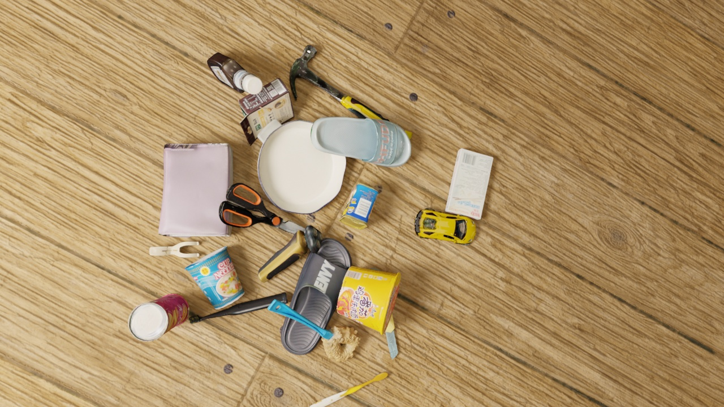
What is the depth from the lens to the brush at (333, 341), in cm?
109.5
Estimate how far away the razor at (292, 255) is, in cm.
113.8
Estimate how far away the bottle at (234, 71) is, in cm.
110.1
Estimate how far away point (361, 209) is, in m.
1.131
